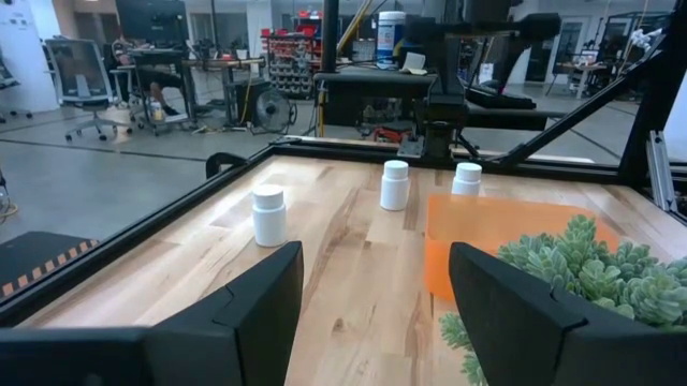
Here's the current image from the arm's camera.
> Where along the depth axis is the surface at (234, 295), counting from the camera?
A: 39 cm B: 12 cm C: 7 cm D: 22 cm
C
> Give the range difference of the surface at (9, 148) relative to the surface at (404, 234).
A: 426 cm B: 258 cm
B
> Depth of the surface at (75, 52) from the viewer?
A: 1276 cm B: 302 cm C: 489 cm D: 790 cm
B
